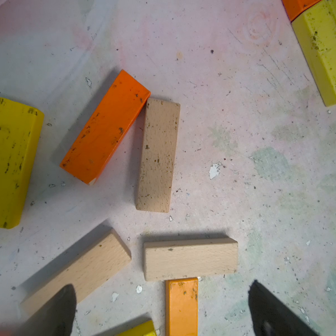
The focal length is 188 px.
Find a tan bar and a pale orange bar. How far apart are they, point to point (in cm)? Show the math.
Tan bar: pixel (190, 259), depth ≈ 17.1 cm
Pale orange bar: pixel (181, 308), depth ≈ 17.4 cm
Gap in the image plane ≈ 4.5 cm
Depth gap = 17.4 − 17.1 = 0.3 cm
Straight-line distance = √(gap in the image plane² + depth gap²) = √(4.5² + 0.3²) = 4.5 cm
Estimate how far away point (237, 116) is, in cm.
18.3
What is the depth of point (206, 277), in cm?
19.0
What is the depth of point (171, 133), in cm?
15.9
